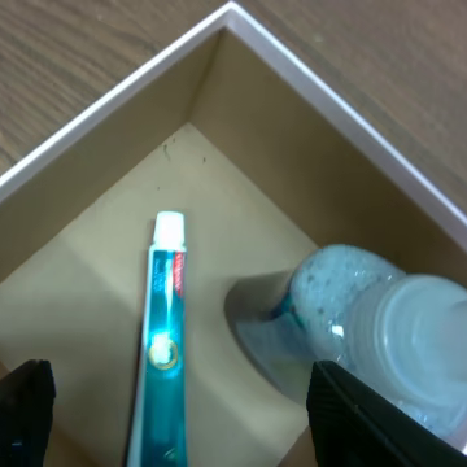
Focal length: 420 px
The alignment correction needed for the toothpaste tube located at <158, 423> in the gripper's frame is 0.8 cm left and 9.9 cm down.
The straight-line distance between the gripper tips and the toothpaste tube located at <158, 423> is 12.5 cm.
